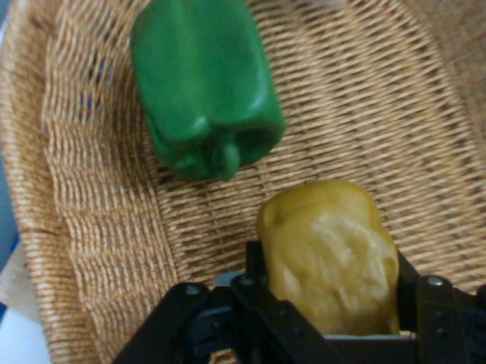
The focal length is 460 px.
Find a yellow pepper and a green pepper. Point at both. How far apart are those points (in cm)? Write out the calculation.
Yellow pepper: pixel (330, 253), depth ≈ 15.2 cm
Green pepper: pixel (204, 87), depth ≈ 20.4 cm
Gap in the image plane ≈ 8.0 cm
Depth gap = 20.4 - 15.2 = 5.2 cm
Distance = √(gap in the image plane² + depth gap²) = √(8.0² + 5.2²) = 9.5 cm
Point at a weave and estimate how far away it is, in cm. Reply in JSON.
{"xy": [380, 114], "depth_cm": 26.4}
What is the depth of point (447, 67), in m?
0.262
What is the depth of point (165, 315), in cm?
11.8
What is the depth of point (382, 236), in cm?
15.7
